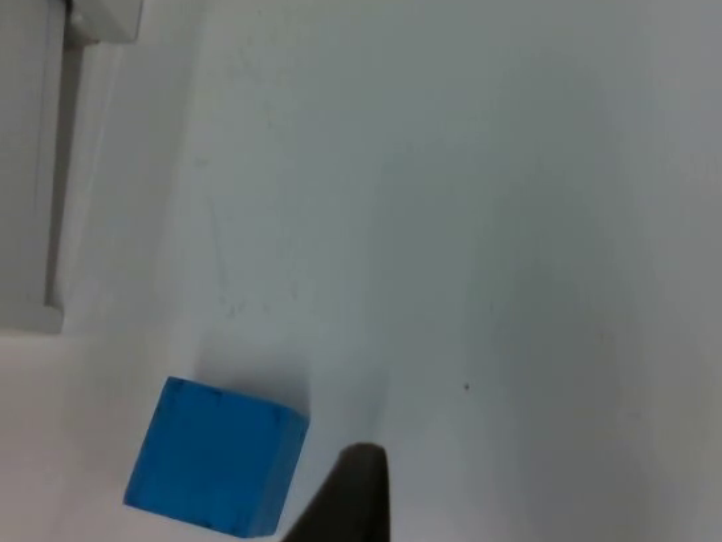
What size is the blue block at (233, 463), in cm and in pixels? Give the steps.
True size ≈ 6.0 cm
Opposite edges: (146, 437), (289, 480)
Size in pixels = √((289 − 146)² + (480 − 437)²) = 149 px
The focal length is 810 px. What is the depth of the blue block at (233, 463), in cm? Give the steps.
Depth = focal length × true size ÷ size in pixels = 810 × 6.0 ÷ 149 = 32.6 cm
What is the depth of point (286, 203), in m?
0.380
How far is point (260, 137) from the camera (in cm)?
39.1
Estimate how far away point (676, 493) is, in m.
0.330
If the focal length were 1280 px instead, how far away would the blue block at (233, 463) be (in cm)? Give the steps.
Depth = focal length × true size ÷ size in pixels = 1280 × 6.0 ÷ 149 = 51.5 cm
